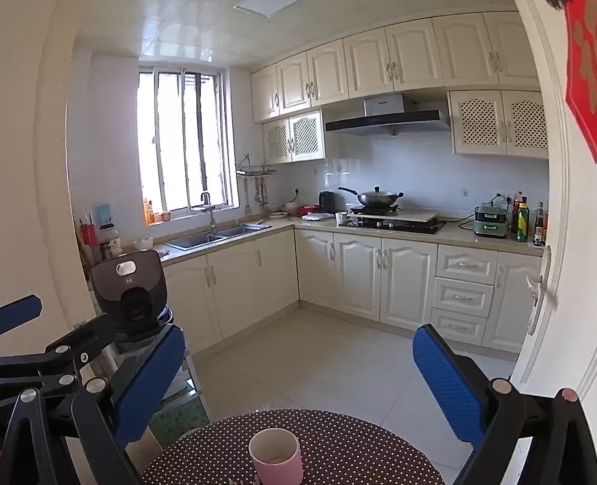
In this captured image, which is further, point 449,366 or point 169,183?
point 169,183

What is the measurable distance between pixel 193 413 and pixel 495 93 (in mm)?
2425

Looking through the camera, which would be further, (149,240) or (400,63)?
(149,240)

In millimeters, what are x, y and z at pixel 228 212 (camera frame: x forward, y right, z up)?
(2525, -642, 280)

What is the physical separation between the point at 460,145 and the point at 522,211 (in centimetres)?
59.0

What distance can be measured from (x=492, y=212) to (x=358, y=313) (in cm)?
124.5

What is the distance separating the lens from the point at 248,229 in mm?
2287

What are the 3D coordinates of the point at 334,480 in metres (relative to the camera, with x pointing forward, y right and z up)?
(0.359, 0.063, -0.417)

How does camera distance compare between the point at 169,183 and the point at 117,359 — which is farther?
the point at 169,183

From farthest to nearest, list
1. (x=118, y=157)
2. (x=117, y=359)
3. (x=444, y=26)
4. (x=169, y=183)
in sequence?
(x=169, y=183) → (x=118, y=157) → (x=444, y=26) → (x=117, y=359)

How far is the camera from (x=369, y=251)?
1936mm

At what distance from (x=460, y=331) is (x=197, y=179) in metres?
2.40

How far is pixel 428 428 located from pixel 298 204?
2372mm

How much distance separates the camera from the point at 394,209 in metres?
2.13

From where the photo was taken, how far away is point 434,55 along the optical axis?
4.538 ft

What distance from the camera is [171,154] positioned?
2122 millimetres

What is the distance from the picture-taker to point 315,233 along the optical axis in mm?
2225

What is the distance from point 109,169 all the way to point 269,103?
5.115 feet

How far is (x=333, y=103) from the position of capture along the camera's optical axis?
2.00m

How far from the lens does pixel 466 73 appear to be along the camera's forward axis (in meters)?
1.29

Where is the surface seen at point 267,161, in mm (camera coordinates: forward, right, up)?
(2771, -310, 820)

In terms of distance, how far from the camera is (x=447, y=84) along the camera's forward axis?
140.1cm

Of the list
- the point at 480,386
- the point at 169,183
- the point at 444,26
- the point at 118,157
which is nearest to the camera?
the point at 480,386
